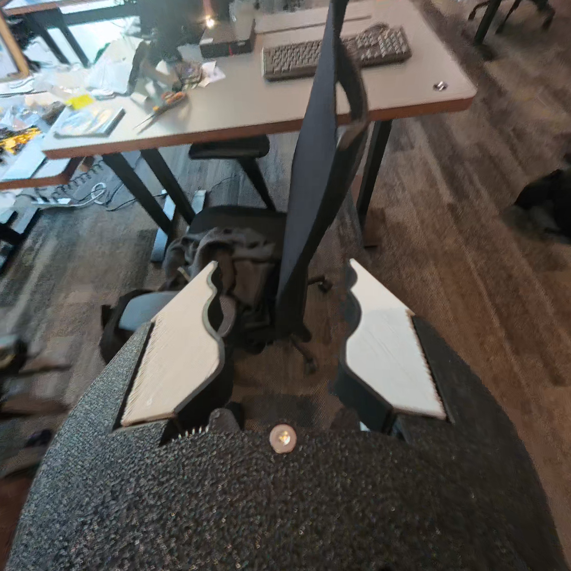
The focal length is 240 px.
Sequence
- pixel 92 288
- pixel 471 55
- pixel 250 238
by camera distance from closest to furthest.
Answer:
pixel 250 238 → pixel 92 288 → pixel 471 55

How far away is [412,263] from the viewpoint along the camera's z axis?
1257 millimetres

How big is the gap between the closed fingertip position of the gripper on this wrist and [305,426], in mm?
1013

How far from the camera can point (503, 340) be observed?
1.04m

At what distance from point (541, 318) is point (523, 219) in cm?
58.6

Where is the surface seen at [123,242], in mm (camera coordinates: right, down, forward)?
(-1027, -272, 1519)

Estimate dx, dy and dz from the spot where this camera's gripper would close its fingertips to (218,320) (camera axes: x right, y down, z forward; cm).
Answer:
(-2.9, 2.9, -4.7)

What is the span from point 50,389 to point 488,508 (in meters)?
1.66

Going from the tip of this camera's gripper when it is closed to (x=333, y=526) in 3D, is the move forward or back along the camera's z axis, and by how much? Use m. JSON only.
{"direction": "back", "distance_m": 0.113}

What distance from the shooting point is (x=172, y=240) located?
4.905 ft

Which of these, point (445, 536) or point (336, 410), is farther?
point (336, 410)

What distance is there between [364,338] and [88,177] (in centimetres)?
250.8

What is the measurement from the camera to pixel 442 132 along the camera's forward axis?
5.546 ft

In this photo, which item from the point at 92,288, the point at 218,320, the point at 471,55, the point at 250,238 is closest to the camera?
the point at 218,320

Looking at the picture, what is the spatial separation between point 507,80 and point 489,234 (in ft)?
5.21

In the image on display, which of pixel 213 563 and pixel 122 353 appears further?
pixel 122 353

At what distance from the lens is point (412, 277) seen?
1.22 m

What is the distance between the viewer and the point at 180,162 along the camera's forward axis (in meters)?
1.83

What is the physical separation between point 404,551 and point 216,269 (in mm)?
114

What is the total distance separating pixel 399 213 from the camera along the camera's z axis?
1411 mm

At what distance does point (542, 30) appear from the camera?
84.10 inches

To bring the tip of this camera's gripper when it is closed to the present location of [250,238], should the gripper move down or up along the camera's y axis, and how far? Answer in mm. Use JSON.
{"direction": "up", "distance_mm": 126}

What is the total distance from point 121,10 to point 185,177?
124.1 cm

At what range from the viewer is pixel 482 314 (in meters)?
1.10

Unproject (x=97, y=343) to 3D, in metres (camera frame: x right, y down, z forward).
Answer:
(-0.961, 0.296, 1.224)

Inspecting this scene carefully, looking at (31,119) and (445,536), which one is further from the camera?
(31,119)

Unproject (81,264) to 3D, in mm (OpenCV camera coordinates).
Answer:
(-1247, -128, 1468)
